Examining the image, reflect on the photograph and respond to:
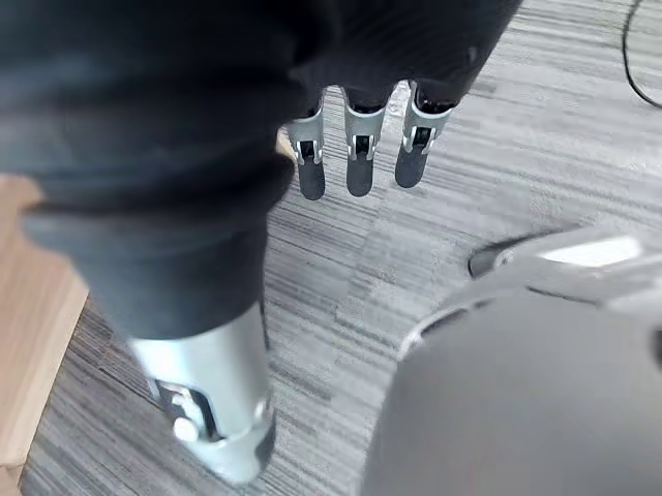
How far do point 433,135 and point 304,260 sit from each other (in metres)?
0.47

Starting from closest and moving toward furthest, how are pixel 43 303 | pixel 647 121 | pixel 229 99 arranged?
pixel 229 99, pixel 647 121, pixel 43 303

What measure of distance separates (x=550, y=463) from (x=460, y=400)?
32 millimetres

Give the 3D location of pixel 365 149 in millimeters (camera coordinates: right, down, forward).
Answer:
(25, -64, 181)

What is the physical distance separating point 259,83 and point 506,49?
2.253 feet

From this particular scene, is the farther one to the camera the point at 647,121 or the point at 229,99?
the point at 647,121

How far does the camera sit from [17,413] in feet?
2.39

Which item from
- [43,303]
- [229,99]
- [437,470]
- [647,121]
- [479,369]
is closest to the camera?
[229,99]

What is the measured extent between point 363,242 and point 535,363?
466 millimetres

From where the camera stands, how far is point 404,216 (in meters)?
0.56

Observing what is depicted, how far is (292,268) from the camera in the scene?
620mm

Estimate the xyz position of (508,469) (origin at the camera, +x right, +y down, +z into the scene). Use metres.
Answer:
(0.051, 0.058, 0.086)

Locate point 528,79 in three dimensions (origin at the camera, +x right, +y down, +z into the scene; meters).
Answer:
(0.347, -0.306, 0.527)

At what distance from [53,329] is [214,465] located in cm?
89.0

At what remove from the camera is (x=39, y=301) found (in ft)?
2.47

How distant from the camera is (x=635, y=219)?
45.6 cm

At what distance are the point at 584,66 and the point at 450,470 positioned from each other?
2.246 ft

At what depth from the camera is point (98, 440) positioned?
28.20 inches

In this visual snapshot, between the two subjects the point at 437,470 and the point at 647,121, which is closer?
the point at 437,470

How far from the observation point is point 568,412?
0.10 m

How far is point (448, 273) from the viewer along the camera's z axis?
0.53 metres

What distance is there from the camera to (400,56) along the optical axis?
0.241ft

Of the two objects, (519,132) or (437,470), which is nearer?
(437,470)
